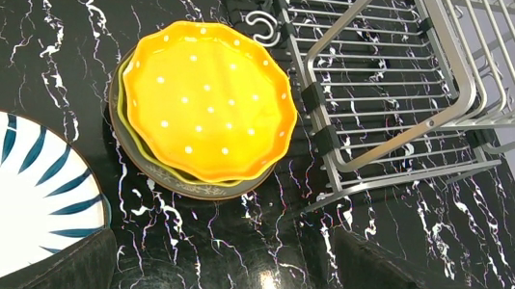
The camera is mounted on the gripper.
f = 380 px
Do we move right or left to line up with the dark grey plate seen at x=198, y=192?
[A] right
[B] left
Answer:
B
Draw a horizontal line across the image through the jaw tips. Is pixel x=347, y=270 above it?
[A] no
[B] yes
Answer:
A
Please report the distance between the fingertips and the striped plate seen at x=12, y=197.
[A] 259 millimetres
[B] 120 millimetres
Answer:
A
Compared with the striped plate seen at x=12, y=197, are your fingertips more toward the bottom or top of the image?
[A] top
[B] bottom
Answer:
B
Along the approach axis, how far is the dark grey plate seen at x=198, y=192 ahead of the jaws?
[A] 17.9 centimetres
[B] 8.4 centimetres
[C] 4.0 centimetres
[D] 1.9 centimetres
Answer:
A
